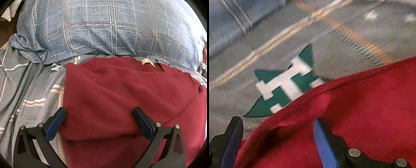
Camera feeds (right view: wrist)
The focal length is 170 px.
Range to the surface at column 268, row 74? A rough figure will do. ~19 centimeters.
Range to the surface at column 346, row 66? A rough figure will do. ~17 centimeters.
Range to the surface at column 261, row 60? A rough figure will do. ~21 centimeters.
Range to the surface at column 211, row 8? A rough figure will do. ~23 centimeters.
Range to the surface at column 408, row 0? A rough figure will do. ~18 centimeters.
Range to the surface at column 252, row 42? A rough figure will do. ~23 centimeters.
